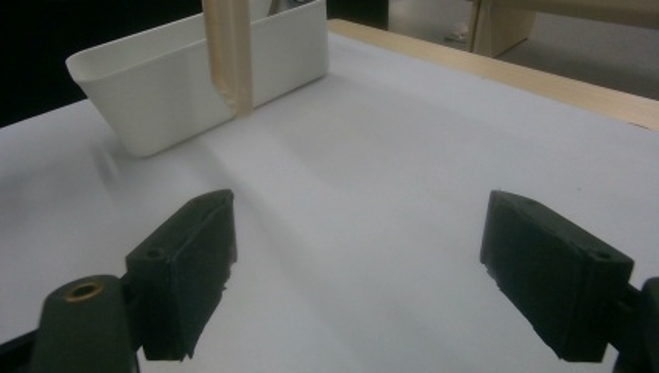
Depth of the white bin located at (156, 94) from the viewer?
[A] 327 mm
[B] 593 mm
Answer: [A]
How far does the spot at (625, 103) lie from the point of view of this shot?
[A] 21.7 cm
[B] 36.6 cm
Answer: [B]
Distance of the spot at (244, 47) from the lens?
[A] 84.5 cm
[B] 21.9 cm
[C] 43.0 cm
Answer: [B]
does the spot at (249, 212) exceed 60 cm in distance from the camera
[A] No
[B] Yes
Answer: [A]
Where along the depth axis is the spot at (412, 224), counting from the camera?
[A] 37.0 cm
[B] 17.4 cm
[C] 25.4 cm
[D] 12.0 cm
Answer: [C]
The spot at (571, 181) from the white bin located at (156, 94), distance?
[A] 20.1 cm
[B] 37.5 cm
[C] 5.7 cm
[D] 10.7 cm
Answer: [B]
